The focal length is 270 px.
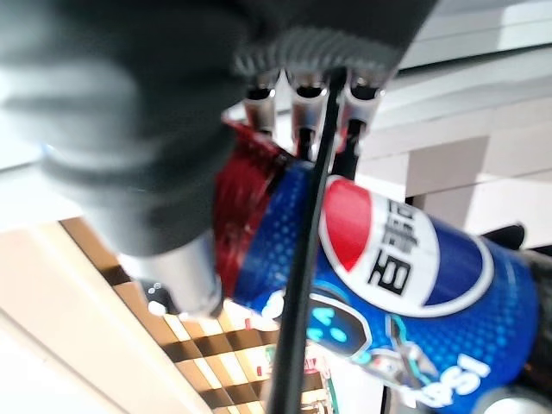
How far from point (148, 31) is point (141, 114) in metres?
0.011

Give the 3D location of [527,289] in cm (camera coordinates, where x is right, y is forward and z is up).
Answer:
(7.2, 7.4, -1.9)

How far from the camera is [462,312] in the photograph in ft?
0.232

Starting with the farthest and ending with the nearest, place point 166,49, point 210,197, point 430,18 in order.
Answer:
point 430,18 > point 210,197 > point 166,49

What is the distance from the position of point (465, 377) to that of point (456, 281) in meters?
0.024

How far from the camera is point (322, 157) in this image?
0.075 meters

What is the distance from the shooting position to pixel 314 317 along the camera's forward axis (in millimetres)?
78

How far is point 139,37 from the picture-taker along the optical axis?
0.038 metres

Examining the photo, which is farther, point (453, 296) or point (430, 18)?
point (430, 18)

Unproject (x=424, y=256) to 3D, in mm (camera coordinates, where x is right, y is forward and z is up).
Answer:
(44, 74, -10)

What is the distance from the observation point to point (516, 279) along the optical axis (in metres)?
0.075

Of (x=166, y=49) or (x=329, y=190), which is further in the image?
(x=329, y=190)

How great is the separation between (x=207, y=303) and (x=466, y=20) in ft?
0.722

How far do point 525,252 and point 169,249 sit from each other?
10.8 centimetres

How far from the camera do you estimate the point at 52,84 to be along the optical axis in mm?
41

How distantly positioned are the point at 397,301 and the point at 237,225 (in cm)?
4.7

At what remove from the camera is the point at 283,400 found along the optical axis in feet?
0.125

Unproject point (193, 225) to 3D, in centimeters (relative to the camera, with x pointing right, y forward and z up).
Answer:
(-1.7, 6.5, -0.1)

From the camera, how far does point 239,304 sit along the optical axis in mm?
84

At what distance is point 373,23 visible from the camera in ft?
0.180

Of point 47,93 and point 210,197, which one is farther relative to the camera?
point 210,197

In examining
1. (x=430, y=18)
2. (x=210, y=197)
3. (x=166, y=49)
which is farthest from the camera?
(x=430, y=18)

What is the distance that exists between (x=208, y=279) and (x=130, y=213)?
0.031 meters
